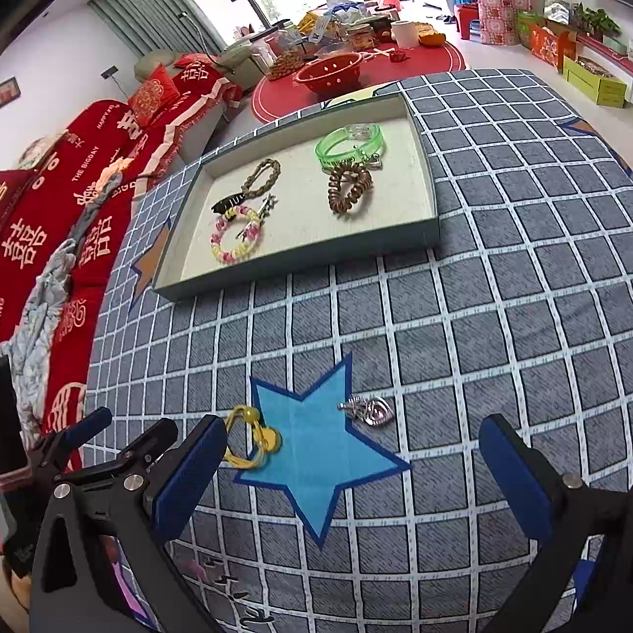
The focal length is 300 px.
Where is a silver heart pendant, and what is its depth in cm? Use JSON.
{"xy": [371, 411], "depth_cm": 18.7}
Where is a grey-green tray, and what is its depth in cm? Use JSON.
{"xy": [305, 219], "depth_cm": 26.3}
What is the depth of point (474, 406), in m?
0.170
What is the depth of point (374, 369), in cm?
19.9
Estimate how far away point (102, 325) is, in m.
0.359
